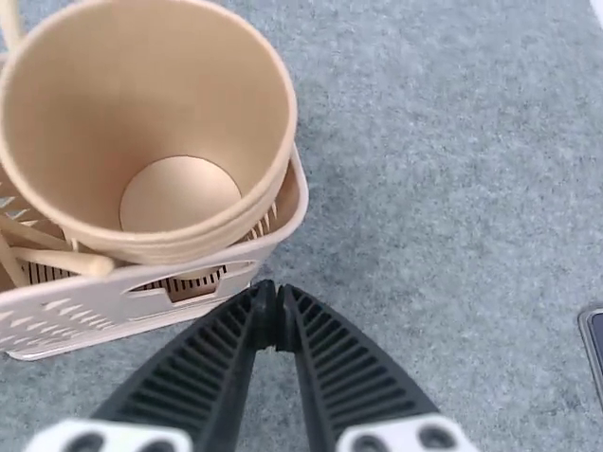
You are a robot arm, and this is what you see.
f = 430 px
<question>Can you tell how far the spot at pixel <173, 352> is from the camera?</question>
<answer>Depth: 4 in.</answer>
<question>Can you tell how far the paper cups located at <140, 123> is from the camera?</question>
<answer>Depth: 6 in.</answer>
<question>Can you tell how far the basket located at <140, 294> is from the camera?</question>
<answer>Depth: 6 in.</answer>
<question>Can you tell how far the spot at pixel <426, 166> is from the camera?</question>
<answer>Depth: 14 in.</answer>
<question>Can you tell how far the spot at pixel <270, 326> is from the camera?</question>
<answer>Depth: 5 in.</answer>
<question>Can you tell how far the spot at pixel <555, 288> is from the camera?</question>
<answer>Depth: 13 in.</answer>
